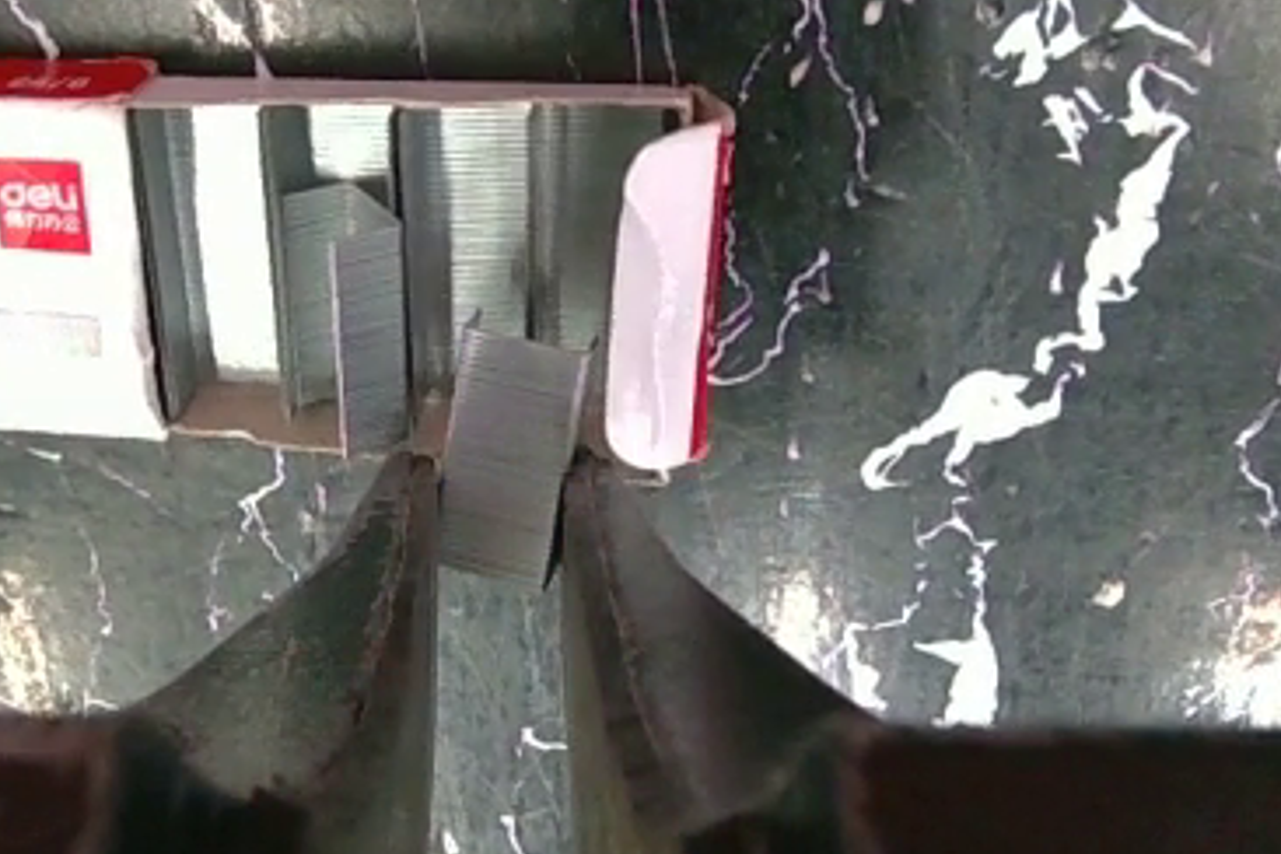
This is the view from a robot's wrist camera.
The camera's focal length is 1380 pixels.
Does the narrow grey metal strip seen at (516, 411) fit in 3 cm of space side to side? (Y/N) Y.
Before I go further, how long is the narrow grey metal strip seen at (516, 411)? Reply in plain English. around 2.4 cm
